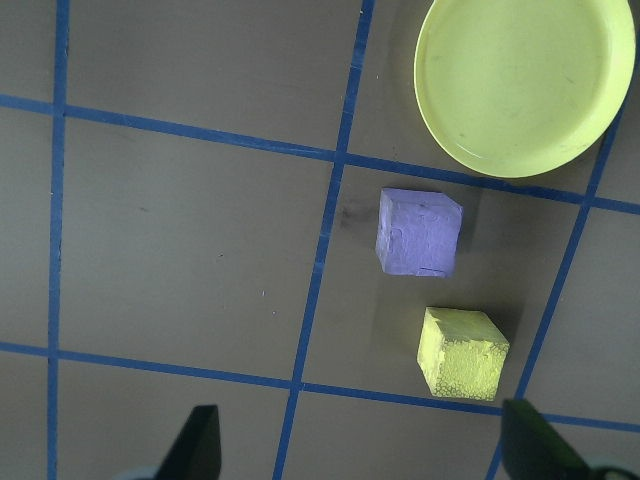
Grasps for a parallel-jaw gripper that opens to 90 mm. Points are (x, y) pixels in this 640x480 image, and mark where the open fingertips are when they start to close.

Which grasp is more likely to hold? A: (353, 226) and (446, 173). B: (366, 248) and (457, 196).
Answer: B

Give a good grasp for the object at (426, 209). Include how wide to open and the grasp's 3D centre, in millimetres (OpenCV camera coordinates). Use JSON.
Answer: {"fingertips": [[364, 229], [464, 231]], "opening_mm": 88, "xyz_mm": [79, -8, 403]}

